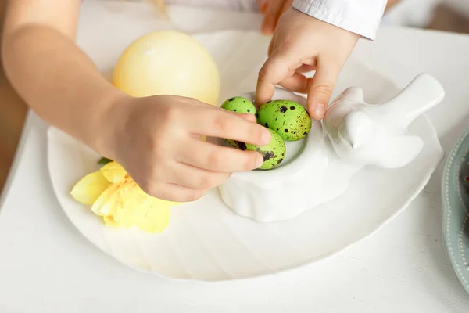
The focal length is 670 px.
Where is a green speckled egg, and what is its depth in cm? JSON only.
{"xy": [266, 150], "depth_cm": 37.8}
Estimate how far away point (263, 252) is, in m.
0.394
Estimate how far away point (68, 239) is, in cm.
41.4
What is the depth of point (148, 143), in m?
0.359
